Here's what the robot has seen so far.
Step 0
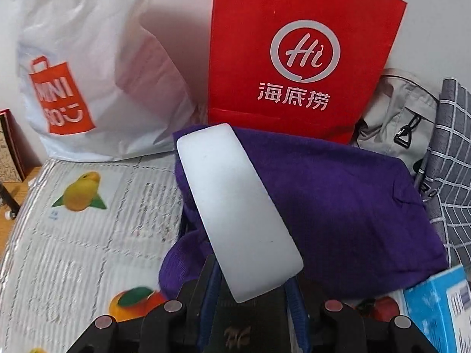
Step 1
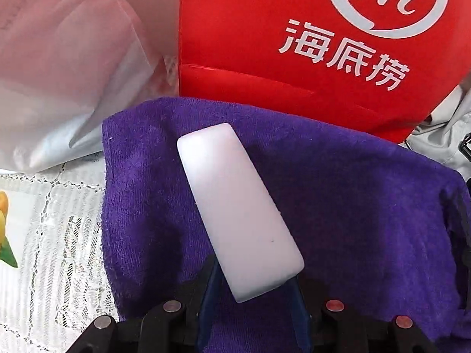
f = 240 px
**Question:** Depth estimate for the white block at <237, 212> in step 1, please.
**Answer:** 0.099 m

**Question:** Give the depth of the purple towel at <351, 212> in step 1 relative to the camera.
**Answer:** 0.178 m

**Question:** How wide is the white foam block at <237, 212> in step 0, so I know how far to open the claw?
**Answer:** 0.030 m

